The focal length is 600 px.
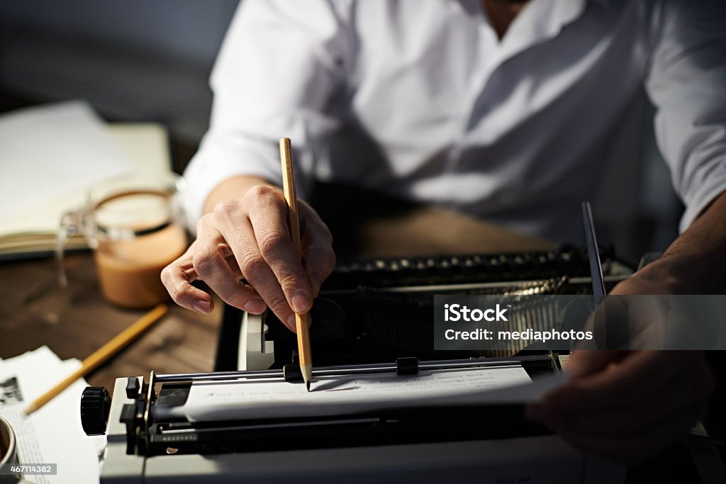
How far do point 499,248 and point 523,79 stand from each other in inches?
13.6

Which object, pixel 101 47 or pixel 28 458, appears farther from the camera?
pixel 101 47

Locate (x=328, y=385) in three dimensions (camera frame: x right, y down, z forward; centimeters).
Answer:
(-3, 13, 54)

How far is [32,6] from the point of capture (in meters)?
2.15

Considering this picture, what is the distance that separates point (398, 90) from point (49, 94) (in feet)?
3.91

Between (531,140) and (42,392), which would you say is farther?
(531,140)

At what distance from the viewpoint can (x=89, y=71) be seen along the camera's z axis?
1959 millimetres

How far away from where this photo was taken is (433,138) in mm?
1180

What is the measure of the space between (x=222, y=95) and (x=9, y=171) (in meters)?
0.46

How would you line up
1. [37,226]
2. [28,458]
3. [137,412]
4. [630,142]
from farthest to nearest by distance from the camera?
[630,142], [37,226], [28,458], [137,412]

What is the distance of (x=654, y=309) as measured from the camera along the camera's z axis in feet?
1.78

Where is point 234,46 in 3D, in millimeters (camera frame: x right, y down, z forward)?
(-235, -358, 1094)

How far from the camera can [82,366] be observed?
0.76m

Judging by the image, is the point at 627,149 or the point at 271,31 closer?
the point at 271,31

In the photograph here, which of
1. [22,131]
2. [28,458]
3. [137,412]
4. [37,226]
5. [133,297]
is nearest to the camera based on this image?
[137,412]

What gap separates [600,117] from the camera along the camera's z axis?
1201mm

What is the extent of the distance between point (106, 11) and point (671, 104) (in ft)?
6.02

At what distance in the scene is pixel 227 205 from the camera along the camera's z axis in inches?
26.4

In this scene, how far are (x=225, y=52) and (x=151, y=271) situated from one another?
483 mm

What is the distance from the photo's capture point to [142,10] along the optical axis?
2008mm

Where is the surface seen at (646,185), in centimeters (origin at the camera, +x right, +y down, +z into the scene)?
(101, -20, 214)

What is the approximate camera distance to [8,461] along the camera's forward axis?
52cm

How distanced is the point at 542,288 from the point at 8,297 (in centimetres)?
76
